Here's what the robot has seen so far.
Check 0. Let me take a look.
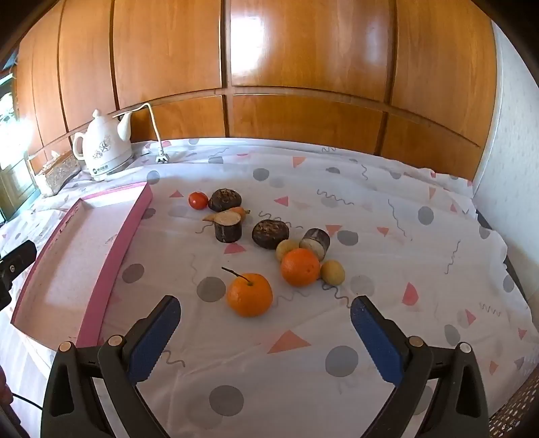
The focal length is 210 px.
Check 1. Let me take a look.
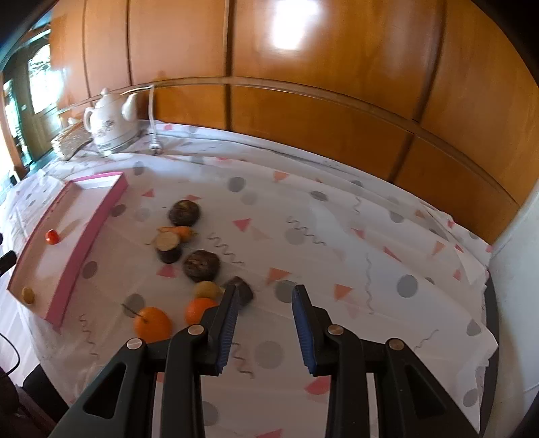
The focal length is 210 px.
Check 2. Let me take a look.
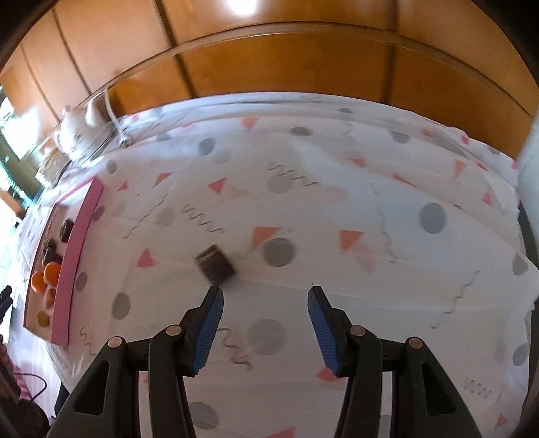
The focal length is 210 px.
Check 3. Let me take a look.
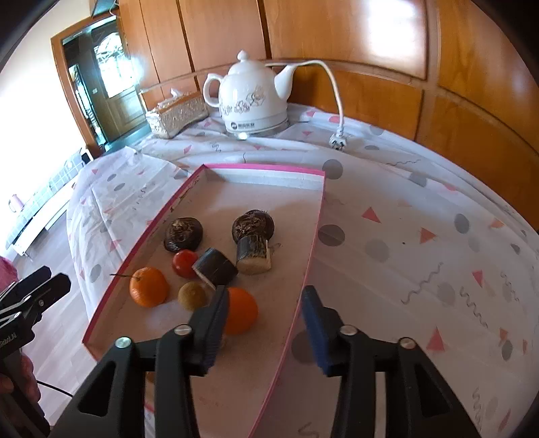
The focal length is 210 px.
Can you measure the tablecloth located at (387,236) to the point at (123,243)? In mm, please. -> about 357 millimeters
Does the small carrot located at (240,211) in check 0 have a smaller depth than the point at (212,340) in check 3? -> no
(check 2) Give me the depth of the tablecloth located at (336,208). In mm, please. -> about 209 millimeters
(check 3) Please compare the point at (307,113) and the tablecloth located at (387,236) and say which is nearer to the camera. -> the tablecloth located at (387,236)
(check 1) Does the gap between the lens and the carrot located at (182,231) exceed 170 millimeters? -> yes
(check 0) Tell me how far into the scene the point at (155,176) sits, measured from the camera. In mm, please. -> about 371 millimeters
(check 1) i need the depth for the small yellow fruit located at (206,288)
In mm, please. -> about 211 millimeters
